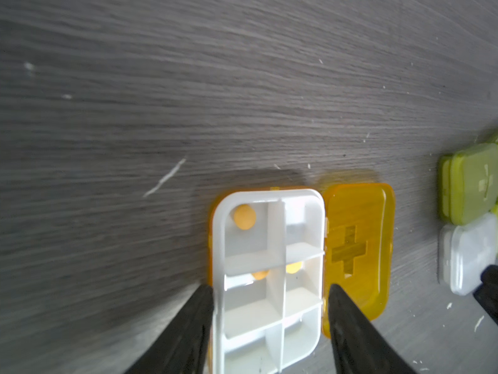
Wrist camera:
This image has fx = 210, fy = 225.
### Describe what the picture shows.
An open pill organizer with white compartments, a few small orange and yellow pieces inside and a yellow-orange lid marked with a cross sits on a dark wood-grain surface in front of two dark gripper fingers, with green and white cases at the right.

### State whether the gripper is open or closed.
The gripper is open, with a gap between its two dark fingers.

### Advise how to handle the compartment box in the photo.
Keep it level while moving it so the small pieces inside don't spill out.

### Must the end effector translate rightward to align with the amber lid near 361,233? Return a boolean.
True

